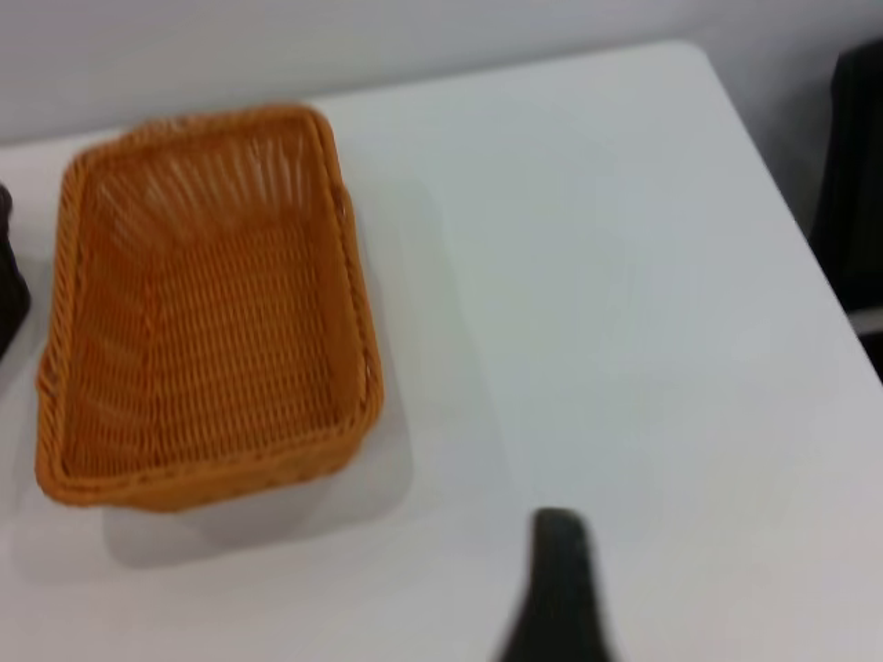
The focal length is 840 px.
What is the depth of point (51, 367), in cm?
49.4
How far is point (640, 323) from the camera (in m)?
0.58
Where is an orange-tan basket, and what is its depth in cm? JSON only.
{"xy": [207, 304], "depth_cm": 60.8}
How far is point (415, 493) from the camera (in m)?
0.52
